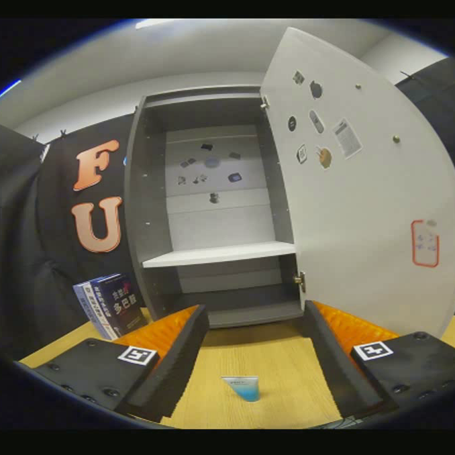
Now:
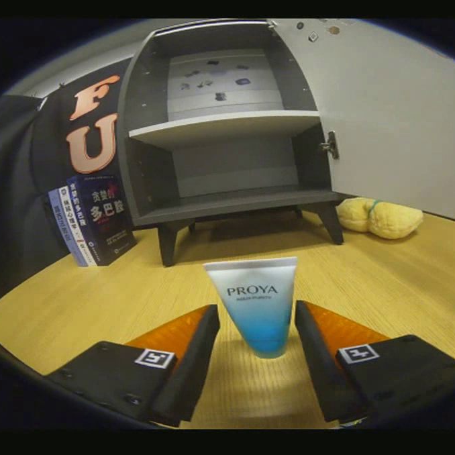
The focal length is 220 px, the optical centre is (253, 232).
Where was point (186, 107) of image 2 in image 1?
[183, 207]
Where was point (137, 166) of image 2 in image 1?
[152, 286]
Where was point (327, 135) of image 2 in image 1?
[299, 272]
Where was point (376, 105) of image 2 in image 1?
[337, 268]
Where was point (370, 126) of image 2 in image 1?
[331, 281]
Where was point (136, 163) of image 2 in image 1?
[152, 284]
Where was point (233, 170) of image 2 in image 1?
[227, 271]
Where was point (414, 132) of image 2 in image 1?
[357, 300]
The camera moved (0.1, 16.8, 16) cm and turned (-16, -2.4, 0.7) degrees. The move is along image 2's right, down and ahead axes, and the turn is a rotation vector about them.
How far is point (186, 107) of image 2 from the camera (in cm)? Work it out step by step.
In image 1: (183, 207)
Lens distortion: too large to triangulate
Depth by eye ≈ 56.8 cm
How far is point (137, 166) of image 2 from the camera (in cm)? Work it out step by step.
In image 1: (152, 286)
Lens distortion: too large to triangulate
Depth by eye ≈ 38.7 cm
